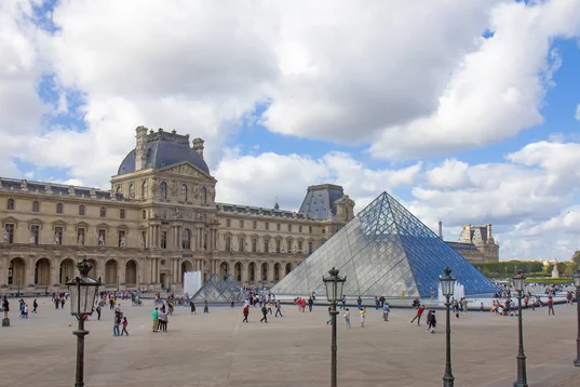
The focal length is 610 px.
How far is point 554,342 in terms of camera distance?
20494mm

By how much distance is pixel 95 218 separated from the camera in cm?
6422

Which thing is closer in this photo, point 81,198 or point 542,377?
point 542,377

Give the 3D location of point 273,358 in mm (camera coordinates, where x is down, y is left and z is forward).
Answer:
(4499, 442, 16641)

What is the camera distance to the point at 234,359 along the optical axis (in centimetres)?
1647

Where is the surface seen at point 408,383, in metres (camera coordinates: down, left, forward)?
(4.09, -2.57, 13.15)

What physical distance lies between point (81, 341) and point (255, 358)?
30.0ft

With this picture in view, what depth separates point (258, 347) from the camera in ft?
62.0

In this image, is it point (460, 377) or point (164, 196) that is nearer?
point (460, 377)

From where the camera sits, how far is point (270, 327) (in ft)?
84.9

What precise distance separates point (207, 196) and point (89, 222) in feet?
50.7

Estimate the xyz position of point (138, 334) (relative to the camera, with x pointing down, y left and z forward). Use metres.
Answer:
(5.31, 5.70, 22.96)

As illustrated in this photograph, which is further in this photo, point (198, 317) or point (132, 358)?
point (198, 317)

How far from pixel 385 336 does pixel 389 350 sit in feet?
12.7

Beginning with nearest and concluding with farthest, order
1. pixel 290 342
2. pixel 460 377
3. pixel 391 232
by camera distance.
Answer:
pixel 460 377 < pixel 290 342 < pixel 391 232

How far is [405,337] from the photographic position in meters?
21.6

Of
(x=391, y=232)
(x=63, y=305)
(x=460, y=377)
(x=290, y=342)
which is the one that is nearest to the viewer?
(x=460, y=377)

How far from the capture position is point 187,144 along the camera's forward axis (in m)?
74.6

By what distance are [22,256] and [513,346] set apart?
4914 centimetres

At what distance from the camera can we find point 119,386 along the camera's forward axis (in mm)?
12869

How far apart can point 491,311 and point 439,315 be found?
16.3 ft

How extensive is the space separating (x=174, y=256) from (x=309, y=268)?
2444cm

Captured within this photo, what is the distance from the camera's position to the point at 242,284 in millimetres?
79548
